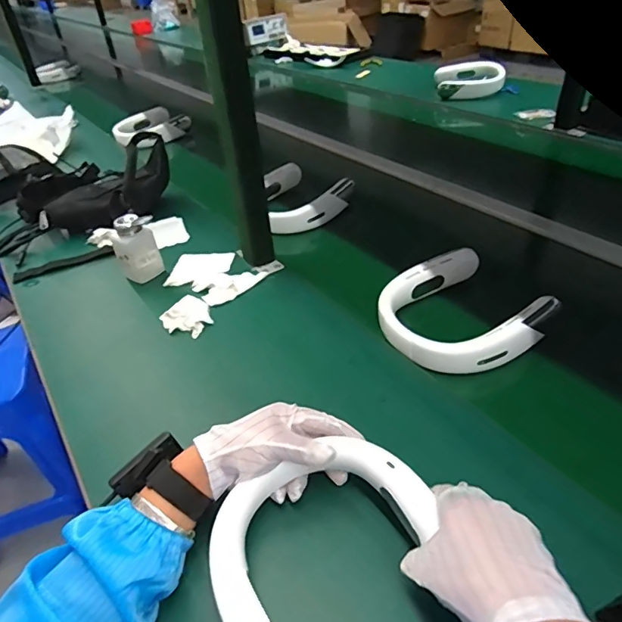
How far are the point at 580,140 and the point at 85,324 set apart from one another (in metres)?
1.19

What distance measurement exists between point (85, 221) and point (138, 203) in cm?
12.5

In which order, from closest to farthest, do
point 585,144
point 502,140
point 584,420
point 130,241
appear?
point 584,420
point 130,241
point 585,144
point 502,140

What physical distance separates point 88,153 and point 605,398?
1474 mm

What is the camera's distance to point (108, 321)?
708 mm

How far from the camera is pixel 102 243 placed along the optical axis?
35.78 inches

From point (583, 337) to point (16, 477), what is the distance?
171.3 cm

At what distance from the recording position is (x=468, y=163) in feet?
6.71

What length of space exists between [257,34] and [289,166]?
167.3cm

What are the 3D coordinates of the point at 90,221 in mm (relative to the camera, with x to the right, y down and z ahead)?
(-450, -183, 973)

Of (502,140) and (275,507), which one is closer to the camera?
(275,507)

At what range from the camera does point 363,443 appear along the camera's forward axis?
1.428 feet

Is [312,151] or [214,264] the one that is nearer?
[214,264]

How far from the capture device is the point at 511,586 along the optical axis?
288 millimetres

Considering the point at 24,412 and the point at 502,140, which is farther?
the point at 502,140

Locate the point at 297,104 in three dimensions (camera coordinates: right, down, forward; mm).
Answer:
(-74, -1090, 2522)

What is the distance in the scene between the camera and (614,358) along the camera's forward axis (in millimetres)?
1286

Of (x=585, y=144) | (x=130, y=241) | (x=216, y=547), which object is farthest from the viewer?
(x=585, y=144)

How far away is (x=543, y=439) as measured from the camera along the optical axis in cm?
57.7

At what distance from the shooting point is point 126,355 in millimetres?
665

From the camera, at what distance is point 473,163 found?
2.01m

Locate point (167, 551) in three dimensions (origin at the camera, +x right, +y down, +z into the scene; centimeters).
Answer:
(-11.6, 19.5, 38.7)

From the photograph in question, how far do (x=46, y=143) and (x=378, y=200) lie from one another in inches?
38.69
